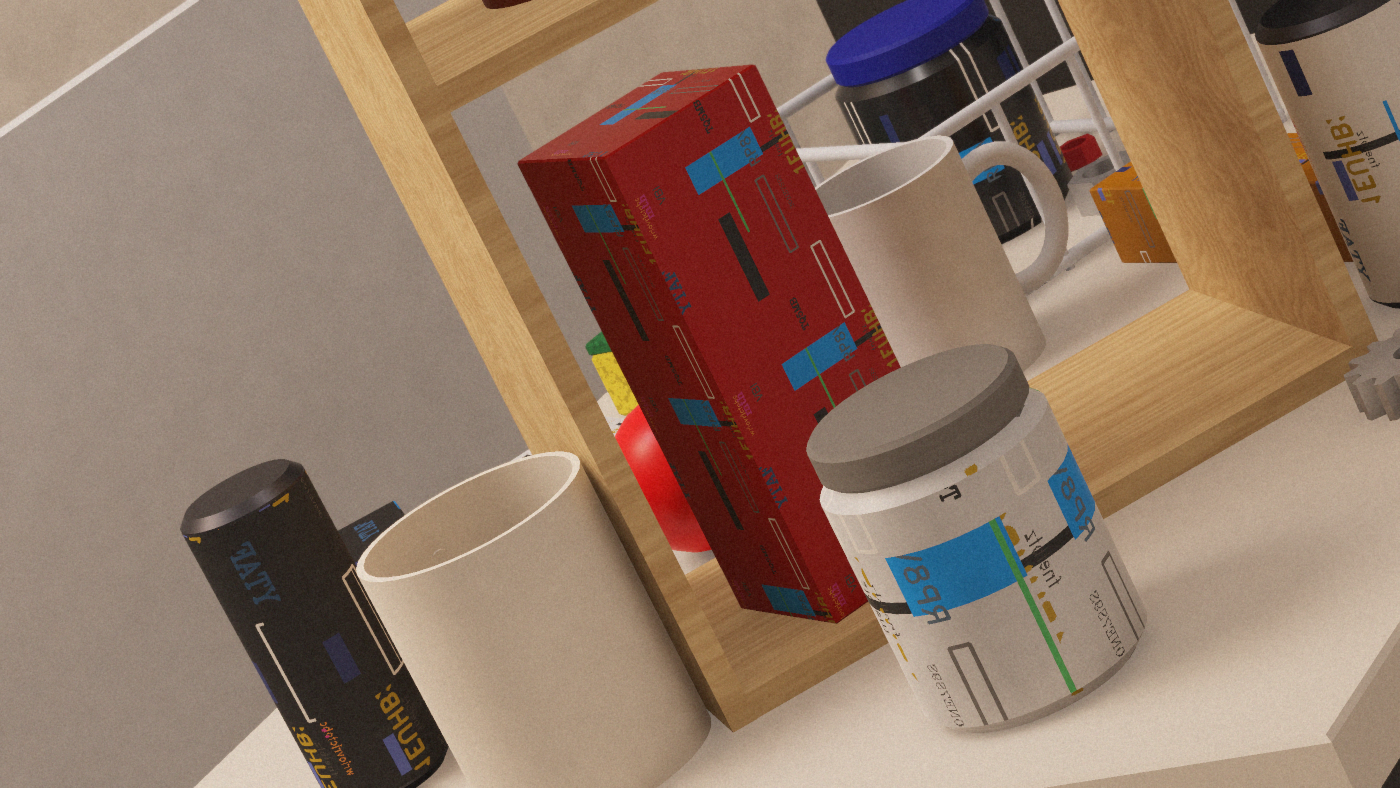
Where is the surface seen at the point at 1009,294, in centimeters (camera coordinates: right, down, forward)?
(13.1, -4.2, 161.5)

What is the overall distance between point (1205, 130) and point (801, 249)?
0.569 ft

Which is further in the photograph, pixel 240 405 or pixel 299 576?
pixel 240 405

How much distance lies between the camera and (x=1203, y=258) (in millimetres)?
1542

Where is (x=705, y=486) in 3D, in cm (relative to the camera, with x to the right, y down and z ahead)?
(0.2, 3.5, 143.9)

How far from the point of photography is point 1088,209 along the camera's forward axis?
1.775m

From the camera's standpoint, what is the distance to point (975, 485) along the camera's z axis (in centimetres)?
124.7

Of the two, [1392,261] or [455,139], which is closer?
[455,139]

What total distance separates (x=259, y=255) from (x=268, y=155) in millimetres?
58

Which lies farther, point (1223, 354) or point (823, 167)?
point (823, 167)

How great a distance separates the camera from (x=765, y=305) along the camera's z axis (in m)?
1.393

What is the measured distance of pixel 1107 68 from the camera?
1531mm

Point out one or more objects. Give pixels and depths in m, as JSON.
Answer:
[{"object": "nut", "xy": [1081, 151], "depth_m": 1.852}, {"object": "jar", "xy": [976, 540], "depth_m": 1.251}]

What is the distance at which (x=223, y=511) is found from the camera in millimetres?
1452

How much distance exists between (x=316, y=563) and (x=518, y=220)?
0.753m

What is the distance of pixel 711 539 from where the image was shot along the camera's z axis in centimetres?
146.1

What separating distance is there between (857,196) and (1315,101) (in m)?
0.268

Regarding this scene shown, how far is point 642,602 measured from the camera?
138.7 cm
